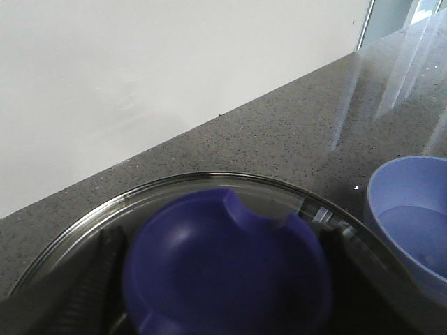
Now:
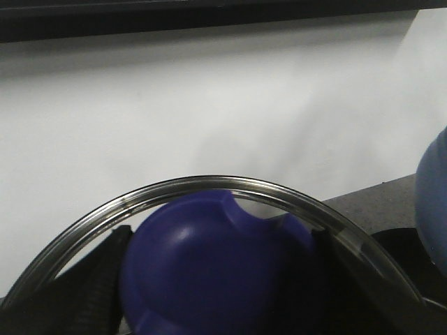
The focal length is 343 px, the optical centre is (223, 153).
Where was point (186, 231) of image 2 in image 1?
moved
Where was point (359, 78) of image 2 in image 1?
out of view
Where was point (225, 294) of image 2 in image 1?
moved
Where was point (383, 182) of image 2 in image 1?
[219, 115]
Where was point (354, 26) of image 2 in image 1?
out of view
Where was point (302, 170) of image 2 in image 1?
[93, 115]
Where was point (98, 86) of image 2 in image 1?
out of view
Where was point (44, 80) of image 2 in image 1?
out of view
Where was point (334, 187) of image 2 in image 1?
[156, 129]
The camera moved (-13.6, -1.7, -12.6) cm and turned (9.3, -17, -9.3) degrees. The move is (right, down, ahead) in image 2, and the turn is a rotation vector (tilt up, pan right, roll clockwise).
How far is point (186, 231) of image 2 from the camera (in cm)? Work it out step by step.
Same point in image 1: it moved, so can't triangulate
Estimated depth ≈ 11.6 cm
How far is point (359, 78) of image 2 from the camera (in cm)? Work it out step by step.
Same point in image 1: out of view, so can't triangulate
Estimated depth ≈ 46.1 cm
